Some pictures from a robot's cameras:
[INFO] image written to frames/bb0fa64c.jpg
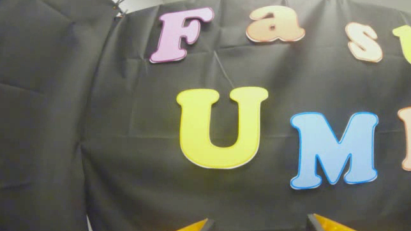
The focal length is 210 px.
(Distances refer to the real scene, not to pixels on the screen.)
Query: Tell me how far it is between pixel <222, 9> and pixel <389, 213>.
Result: 131.6 centimeters
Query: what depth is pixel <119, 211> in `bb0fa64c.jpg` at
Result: 77.8 centimeters
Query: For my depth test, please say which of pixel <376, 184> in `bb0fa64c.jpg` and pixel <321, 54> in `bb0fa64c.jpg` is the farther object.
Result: Pixel <321, 54> in `bb0fa64c.jpg`
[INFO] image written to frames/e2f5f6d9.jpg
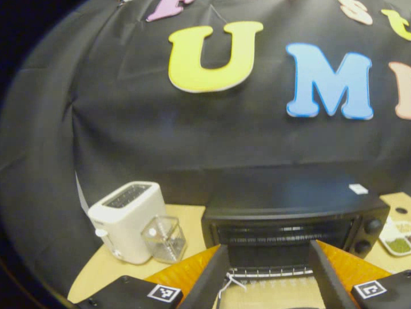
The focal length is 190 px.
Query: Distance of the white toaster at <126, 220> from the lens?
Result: 35.2 centimeters
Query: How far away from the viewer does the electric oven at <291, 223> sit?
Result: 23.8 centimeters
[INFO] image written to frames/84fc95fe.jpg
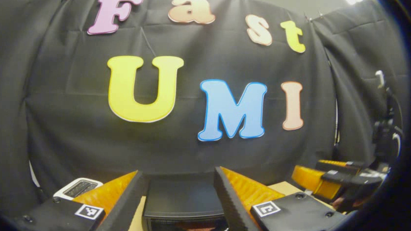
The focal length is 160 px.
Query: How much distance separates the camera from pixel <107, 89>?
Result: 57.4 centimeters
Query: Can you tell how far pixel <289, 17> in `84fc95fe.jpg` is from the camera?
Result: 85.6 centimeters
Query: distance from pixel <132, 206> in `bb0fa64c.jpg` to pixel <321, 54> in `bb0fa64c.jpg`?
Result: 107.3 centimeters
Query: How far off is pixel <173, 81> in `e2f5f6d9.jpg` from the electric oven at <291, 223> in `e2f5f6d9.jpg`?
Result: 56.6 centimeters
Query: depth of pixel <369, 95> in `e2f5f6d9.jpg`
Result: 40.8 centimeters
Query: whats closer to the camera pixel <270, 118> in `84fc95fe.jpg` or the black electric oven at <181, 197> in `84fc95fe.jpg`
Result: The black electric oven at <181, 197> in `84fc95fe.jpg`
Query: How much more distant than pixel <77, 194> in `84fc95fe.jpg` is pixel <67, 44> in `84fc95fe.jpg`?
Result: 15.7 centimeters
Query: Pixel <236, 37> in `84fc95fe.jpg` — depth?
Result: 72.9 centimeters
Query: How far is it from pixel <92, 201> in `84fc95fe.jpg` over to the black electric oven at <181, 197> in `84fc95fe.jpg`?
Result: 43.7 centimeters
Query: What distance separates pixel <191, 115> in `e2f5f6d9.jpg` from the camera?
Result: 58.1 centimeters
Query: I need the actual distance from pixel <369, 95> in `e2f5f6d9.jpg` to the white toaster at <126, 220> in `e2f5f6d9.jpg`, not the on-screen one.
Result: 83.0 centimeters
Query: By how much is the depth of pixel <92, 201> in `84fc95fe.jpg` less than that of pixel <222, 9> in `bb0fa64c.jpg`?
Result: 83.3 centimeters
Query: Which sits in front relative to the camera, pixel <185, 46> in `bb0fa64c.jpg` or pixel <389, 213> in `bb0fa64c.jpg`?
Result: Pixel <389, 213> in `bb0fa64c.jpg`
